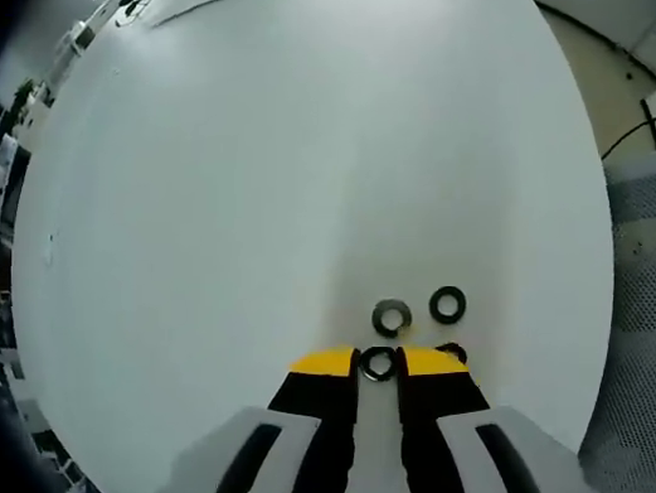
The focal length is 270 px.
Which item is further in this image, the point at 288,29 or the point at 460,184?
the point at 288,29

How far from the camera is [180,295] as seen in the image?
15.0 cm

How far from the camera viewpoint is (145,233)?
0.16 m

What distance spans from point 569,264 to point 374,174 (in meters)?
0.13

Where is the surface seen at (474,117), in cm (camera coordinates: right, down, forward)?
(8.8, -7.9, 13.2)

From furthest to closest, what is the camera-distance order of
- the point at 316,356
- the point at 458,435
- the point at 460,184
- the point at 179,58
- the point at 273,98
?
the point at 179,58, the point at 273,98, the point at 460,184, the point at 316,356, the point at 458,435

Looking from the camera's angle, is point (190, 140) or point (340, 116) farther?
point (190, 140)

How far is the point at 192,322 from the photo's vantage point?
146mm

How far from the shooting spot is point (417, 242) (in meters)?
0.13

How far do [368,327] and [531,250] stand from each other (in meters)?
0.10

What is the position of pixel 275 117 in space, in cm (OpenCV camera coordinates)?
(-3.7, -8.1, 15.6)

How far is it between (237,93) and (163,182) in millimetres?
85

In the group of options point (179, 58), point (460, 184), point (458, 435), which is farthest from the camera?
point (179, 58)

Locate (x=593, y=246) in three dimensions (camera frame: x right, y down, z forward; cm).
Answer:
(16.5, 0.4, 10.4)

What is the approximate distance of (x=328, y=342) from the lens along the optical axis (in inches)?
5.11

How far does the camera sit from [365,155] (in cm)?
14.0

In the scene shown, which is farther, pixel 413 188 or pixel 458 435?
pixel 413 188

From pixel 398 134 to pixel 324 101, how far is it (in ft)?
0.17

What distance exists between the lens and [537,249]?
114 mm

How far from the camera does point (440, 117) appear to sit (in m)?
0.14

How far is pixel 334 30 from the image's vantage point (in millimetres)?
163

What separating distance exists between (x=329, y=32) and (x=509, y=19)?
0.18 metres

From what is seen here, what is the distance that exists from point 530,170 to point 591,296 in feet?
0.30
